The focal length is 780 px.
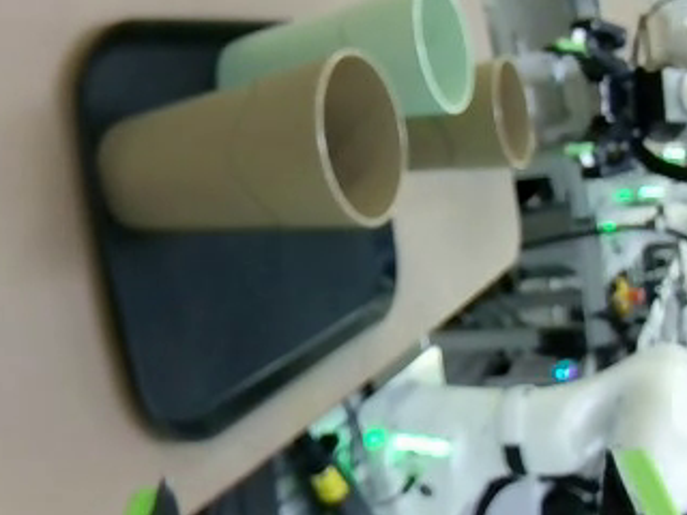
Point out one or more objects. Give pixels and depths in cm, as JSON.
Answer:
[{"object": "cups", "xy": [265, 166], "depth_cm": 36.0}]

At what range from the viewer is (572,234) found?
2248 millimetres

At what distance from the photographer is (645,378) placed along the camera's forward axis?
848 mm

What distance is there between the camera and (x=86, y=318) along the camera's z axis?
41.9cm

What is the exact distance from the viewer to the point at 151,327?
45.8cm

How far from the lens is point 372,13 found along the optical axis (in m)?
0.457

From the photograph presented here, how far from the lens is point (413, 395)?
3.347ft

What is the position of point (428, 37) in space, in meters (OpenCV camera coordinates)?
(0.057, -0.147, 0.510)

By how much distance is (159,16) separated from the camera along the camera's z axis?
481 millimetres

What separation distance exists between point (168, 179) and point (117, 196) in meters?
0.044

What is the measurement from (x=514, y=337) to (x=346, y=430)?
5.640 feet

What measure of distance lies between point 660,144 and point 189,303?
52.2 centimetres

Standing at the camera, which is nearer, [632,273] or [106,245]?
[106,245]

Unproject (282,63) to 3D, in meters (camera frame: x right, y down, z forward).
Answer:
(-0.040, -0.125, 0.496)

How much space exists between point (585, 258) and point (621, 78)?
5.298 feet

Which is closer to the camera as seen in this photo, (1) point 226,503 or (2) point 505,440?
(1) point 226,503

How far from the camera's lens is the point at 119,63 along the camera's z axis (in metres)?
0.447

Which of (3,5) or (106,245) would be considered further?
(106,245)
